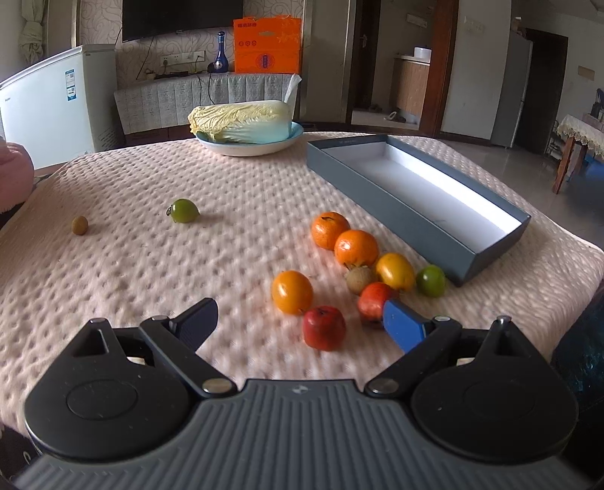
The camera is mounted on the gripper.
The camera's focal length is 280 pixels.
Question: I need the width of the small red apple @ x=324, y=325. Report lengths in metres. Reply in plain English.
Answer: The small red apple @ x=324, y=325 is roughly 0.029 metres across.

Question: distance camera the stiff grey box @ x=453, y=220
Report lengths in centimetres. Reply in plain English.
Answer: The distance from the camera to the stiff grey box @ x=453, y=220 is 33.3 centimetres.

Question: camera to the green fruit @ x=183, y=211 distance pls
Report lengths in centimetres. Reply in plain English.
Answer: The green fruit @ x=183, y=211 is at a depth of 29.1 centimetres.

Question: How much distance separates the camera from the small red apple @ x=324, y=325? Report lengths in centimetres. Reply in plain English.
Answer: The small red apple @ x=324, y=325 lies at roughly 17.6 centimetres from the camera.

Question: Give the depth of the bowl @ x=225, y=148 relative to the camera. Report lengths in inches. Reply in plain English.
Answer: The camera is separated from the bowl @ x=225, y=148 by 16.9 inches.

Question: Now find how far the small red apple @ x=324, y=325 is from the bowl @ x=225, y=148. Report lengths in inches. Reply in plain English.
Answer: In the real scene, the bowl @ x=225, y=148 and the small red apple @ x=324, y=325 are separated by 13.8 inches, point to point.

